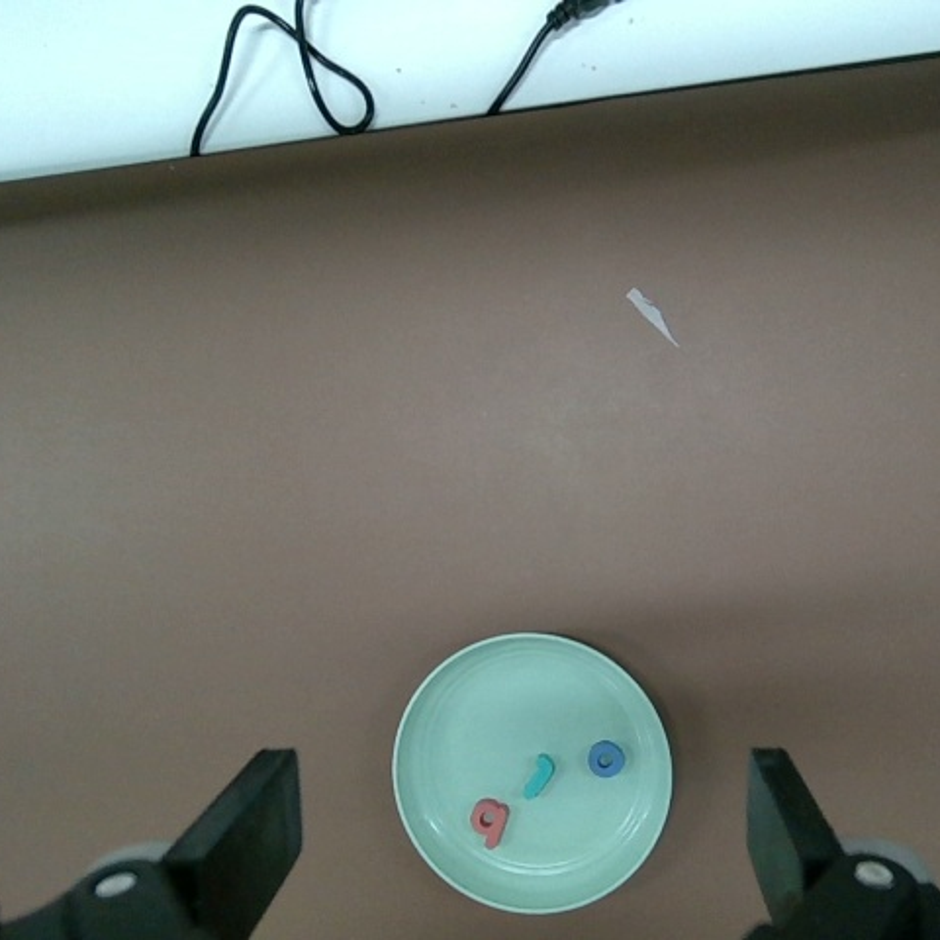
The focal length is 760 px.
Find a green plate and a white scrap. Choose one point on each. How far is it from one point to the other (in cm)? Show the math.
Green plate: pixel (517, 696), depth ≈ 55.1 cm
White scrap: pixel (635, 294), depth ≈ 55.2 cm
Offset across the image ≈ 30.4 cm
Depth offset = 55.2 - 55.1 = 0.1 cm
Total distance = sqrt(offset across the image^2 + depth offset^2) = sqrt(30.4^2 + 0.1^2) = 30.4 cm
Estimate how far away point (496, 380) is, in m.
0.560
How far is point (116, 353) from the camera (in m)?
0.584
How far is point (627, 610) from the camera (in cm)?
55.0
